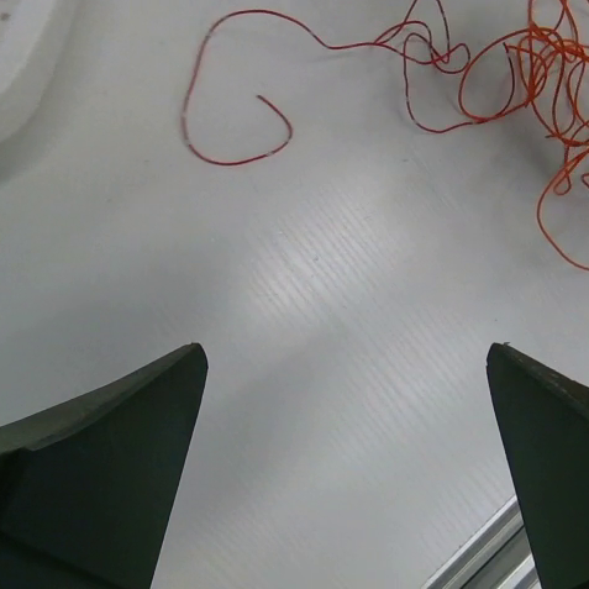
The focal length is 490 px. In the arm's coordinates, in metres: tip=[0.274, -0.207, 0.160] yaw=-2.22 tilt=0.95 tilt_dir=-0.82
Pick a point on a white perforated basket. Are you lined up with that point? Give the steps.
White perforated basket: pixel (8, 38)
Spot straight below the gripper: (290, 340)
Gap right in the picture ≈ -0.119 m
Gap up in the picture ≈ 0.119 m
Picture right, in the arm's axes = (cos(yaw), sin(yaw)) = (cos(-2.22), sin(-2.22)) = (-0.605, -0.797)
Picture up, in the arm's axes = (-sin(yaw), cos(yaw)) = (0.797, -0.605)
Move = gap right · picture right + gap up · picture up = -0.119 · (-0.605, -0.797) + 0.119 · (0.797, -0.605) = (0.167, 0.023) m
Goal = tip + move = (0.274, -0.207) + (0.167, 0.023) = (0.441, -0.184) m
Distance to move = √(0.167² + 0.023²) = 0.169 m
Lined up (within 0.02 m)? 0.169 ≥ 0.02, so no
